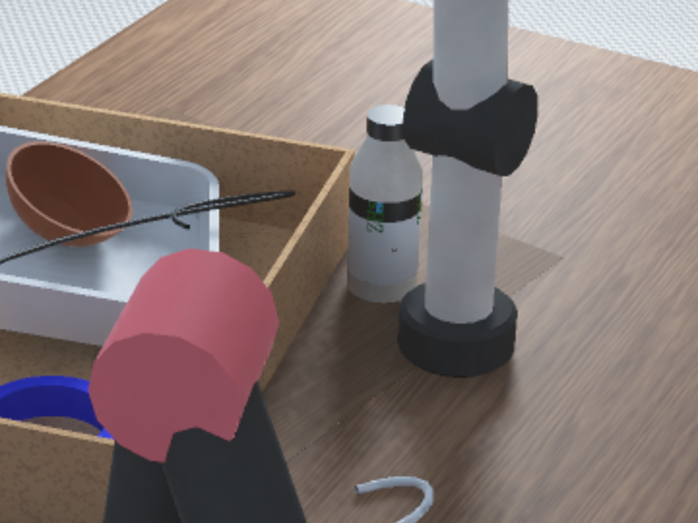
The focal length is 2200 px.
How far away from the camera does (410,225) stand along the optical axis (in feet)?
5.021

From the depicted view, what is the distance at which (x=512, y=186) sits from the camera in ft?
5.609

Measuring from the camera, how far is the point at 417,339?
4.815ft

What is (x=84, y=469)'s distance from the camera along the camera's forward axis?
1.282 metres

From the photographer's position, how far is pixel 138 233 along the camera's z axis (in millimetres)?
1580

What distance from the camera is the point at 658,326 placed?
1.538m

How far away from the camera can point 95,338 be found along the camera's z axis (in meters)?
1.460

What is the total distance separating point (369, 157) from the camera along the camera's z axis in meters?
1.509

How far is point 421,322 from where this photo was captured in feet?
4.813
